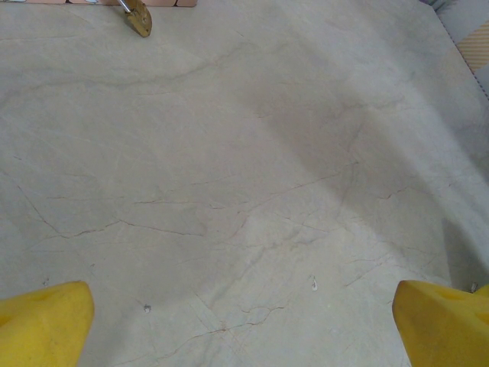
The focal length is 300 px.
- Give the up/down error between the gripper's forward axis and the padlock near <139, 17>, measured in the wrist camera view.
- up by 90 mm
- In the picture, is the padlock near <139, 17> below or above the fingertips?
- above
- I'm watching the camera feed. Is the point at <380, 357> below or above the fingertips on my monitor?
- below
